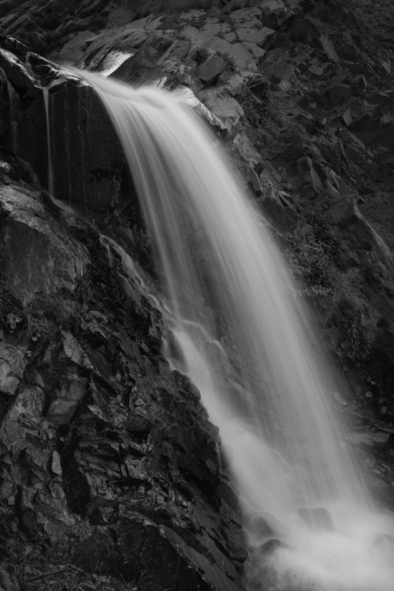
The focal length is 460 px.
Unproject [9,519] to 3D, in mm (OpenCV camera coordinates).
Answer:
(-1817, 2175, 4453)

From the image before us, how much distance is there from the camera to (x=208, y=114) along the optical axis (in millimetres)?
12445

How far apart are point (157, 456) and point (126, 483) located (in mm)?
585

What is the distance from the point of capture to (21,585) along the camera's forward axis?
13.4ft

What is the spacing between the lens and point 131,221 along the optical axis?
31.5 ft

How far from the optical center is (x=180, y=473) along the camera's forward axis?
18.9 feet

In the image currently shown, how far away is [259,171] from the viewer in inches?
502

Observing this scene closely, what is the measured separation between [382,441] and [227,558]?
17.7 feet

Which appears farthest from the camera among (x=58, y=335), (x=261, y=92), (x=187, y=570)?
(x=261, y=92)

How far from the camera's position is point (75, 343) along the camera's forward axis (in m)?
5.69

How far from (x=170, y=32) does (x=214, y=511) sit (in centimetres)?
1667

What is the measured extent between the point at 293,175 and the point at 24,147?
8.03 metres

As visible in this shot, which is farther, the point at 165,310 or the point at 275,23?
the point at 275,23

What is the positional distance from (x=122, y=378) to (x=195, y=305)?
3853mm

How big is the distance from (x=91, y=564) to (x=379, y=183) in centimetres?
1485

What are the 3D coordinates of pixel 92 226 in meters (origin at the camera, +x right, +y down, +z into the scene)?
(-1.98, -1.31, 8.72)

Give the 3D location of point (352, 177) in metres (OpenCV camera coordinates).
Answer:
(5.23, -3.98, 15.48)

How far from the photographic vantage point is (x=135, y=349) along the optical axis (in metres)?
6.50

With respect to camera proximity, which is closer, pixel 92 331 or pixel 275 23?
pixel 92 331

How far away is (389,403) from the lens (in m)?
10.3

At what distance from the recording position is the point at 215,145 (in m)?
12.1

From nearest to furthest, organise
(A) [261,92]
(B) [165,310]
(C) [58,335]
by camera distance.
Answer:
(C) [58,335], (B) [165,310], (A) [261,92]

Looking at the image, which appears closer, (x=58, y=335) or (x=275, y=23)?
(x=58, y=335)
